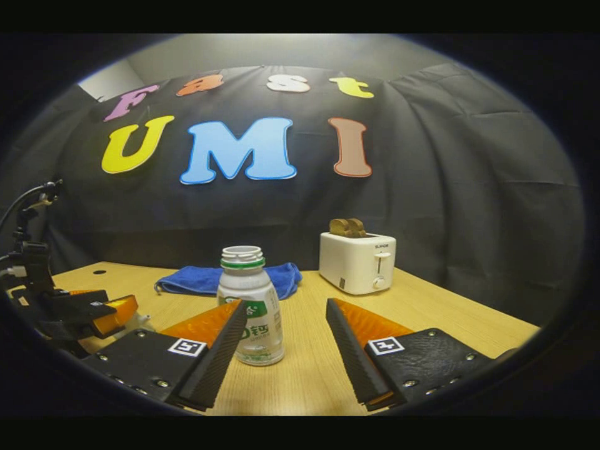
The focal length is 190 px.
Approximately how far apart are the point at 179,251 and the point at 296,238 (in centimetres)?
40.9

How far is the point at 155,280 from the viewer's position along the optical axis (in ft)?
1.382

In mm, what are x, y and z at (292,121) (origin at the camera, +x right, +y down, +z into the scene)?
(-10, -386, 525)

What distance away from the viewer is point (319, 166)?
1.829ft

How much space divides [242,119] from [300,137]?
0.670 feet

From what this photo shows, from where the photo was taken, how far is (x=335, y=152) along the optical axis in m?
0.556

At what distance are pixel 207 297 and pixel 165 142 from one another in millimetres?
623

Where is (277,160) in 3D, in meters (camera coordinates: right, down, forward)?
(-0.061, -0.223, 0.538)

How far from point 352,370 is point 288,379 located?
0.150 m

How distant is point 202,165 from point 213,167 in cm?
3.9

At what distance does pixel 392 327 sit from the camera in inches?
3.43

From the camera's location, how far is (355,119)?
55.3 cm

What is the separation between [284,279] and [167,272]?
42.3 centimetres

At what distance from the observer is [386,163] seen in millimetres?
589

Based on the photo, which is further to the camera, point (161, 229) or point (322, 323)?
point (161, 229)

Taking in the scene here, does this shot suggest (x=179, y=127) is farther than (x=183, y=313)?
Yes

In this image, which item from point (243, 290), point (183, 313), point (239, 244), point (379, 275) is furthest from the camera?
point (239, 244)

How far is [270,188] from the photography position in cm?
55.2

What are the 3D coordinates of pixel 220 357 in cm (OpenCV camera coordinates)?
(-3.7, 7.4, 6.4)

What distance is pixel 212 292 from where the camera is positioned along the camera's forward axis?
376 mm

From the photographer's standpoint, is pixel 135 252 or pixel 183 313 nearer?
pixel 183 313

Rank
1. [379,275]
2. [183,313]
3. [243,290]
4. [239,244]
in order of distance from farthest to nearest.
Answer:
[239,244] > [379,275] > [183,313] > [243,290]

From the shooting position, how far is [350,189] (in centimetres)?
58.1
